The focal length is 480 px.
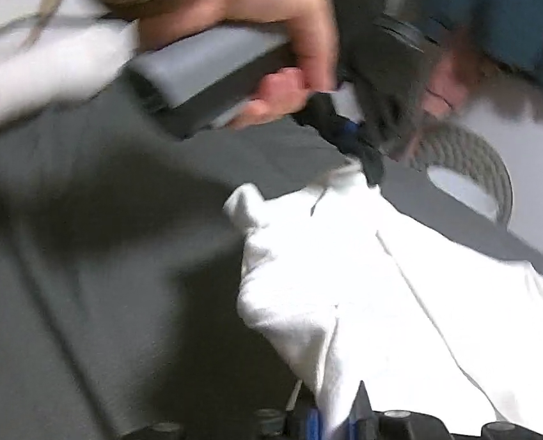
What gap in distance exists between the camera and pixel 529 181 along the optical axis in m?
1.477

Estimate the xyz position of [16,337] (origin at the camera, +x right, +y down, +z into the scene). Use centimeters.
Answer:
(-14.2, 5.9, 23.0)

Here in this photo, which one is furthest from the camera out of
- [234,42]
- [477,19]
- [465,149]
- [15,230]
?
[465,149]

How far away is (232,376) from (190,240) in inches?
4.94

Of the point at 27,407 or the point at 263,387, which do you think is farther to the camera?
the point at 263,387

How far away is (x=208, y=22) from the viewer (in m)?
0.169

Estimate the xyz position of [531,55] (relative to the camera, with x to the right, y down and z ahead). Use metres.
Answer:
(0.658, -0.454, 1.063)

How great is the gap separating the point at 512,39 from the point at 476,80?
20.7cm

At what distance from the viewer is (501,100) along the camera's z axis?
4.823 ft

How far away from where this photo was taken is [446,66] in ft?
4.165

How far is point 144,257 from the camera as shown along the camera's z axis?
31.8 cm

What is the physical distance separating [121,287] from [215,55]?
170mm

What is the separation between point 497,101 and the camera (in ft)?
4.864

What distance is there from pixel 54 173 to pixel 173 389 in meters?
0.237

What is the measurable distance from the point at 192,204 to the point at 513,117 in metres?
1.428

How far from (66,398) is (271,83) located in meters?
0.177

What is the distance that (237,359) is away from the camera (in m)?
0.262

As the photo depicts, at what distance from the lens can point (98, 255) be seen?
0.307m

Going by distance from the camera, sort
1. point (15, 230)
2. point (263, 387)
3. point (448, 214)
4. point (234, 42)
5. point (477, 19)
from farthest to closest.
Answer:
point (477, 19), point (448, 214), point (15, 230), point (263, 387), point (234, 42)

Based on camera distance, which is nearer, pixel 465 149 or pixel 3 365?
pixel 3 365

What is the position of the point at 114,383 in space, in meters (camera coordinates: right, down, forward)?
(-0.083, 0.081, 0.225)

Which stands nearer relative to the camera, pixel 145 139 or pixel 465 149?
pixel 145 139

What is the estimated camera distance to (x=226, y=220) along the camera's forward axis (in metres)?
0.384
